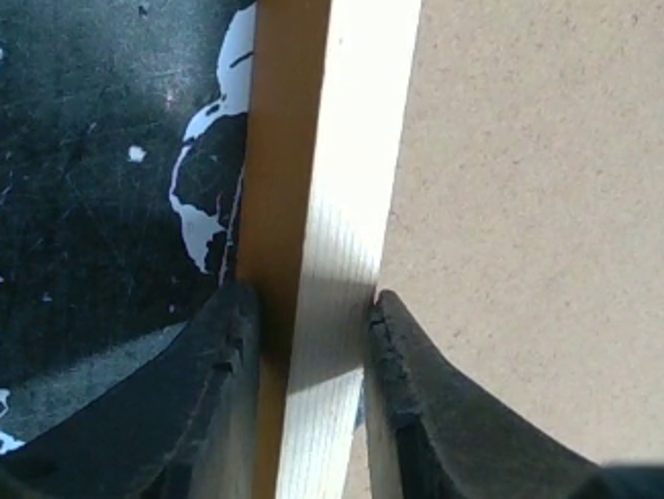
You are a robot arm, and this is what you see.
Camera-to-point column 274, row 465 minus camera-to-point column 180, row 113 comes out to 21 millimeters.
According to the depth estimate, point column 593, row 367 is 209 millimeters from the camera.
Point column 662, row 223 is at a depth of 196 millimeters.
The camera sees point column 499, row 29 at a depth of 142 millimeters.
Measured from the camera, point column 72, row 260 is 134 millimeters away.
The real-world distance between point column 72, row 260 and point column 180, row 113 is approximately 28 millimeters.
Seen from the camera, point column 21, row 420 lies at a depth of 144 millimeters.
